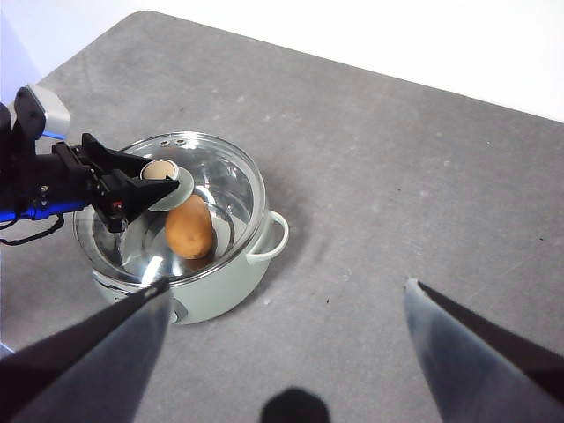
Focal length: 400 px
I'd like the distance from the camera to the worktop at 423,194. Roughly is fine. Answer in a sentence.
The camera is 67 cm from the worktop at 423,194.
